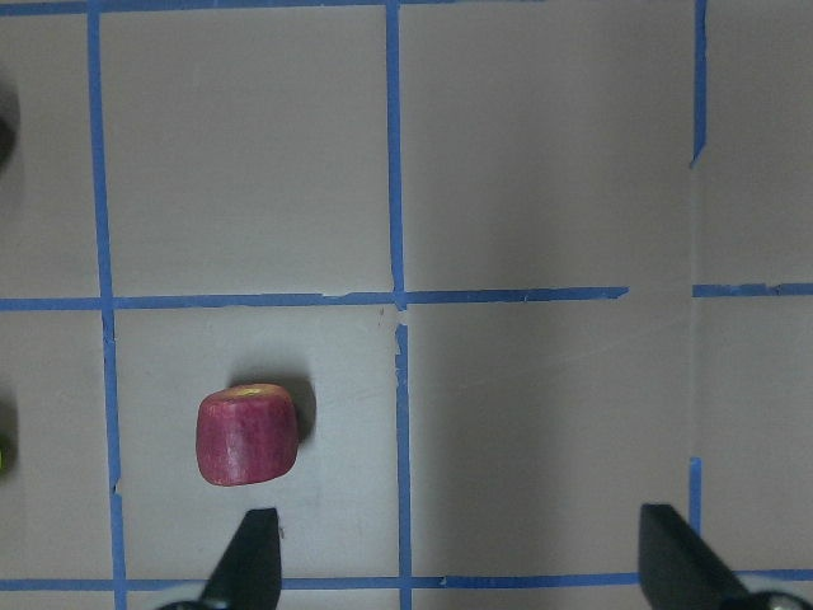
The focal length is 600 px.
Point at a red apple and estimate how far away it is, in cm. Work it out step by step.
Position in the image: (247, 439)
Endpoints: (196, 440), (296, 429)
Size in pixels = √((296 − 196)² + (440 − 429)²) = 101 px
True size ≈ 7.2 cm
Distance = focal length × true size / size in pixels = 600 × 7.2 / 101 = 42.8 cm
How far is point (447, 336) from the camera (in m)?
0.481
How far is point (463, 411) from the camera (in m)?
0.487
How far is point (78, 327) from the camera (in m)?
0.483
